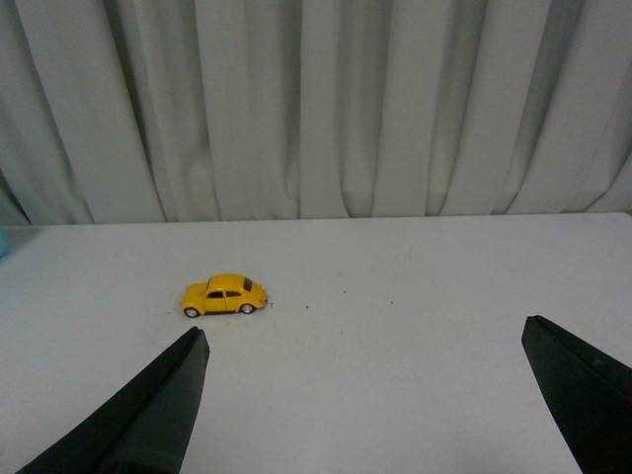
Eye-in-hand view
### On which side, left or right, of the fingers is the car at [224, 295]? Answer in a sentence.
The lateral correction needed for the car at [224, 295] is to the left.

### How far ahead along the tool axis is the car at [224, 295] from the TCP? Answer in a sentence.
The fingertips would draw level with the car at [224, 295] after a forward move of 28.9 centimeters.

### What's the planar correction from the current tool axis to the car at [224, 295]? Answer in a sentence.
The alignment correction needed for the car at [224, 295] in the gripper's frame is 11.6 centimeters left and 21.4 centimeters down.

